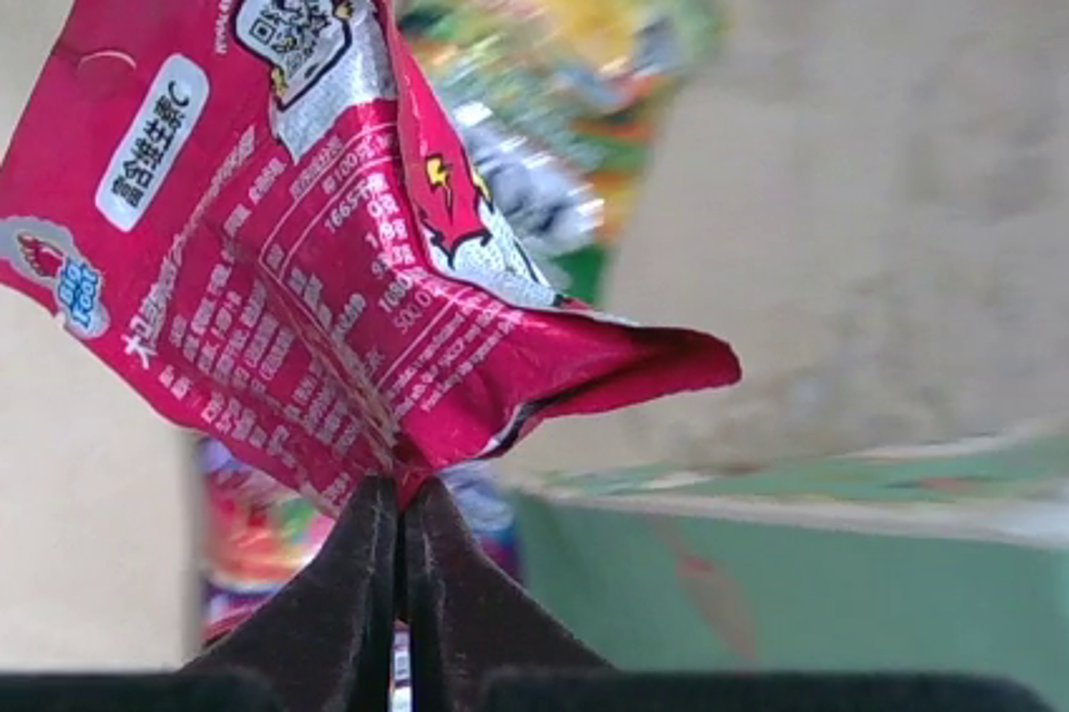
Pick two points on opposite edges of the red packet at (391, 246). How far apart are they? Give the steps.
Actual size: about 9.4 cm
Edges: (73, 9), (609, 409)
Apparent size = sqrt((609 - 73)^2 + (409 - 9)^2) = 669 px
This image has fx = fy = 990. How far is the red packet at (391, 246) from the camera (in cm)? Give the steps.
Depth = focal length * actual size / apparent size = 990 * 9.4 / 669 = 13.9 cm
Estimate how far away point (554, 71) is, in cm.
39.1
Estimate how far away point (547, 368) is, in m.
0.130
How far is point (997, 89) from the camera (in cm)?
50.2
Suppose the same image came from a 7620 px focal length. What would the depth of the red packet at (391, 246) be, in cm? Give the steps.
Depth = focal length * actual size / apparent size = 7620 * 9.4 / 669 = 107.1 cm
